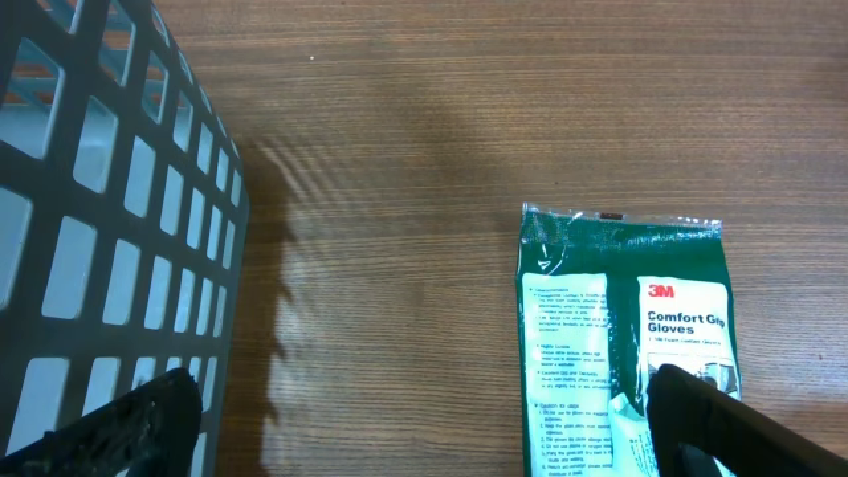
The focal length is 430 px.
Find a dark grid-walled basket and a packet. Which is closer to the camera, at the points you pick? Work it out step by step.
Dark grid-walled basket: pixel (125, 206), depth ≈ 14.3 cm
Packet: pixel (623, 278), depth ≈ 27.0 cm
Compare the depths: 14.3 < 27.0
Answer: dark grid-walled basket
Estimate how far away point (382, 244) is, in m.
0.290
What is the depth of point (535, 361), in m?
0.256
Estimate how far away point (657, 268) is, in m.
0.274
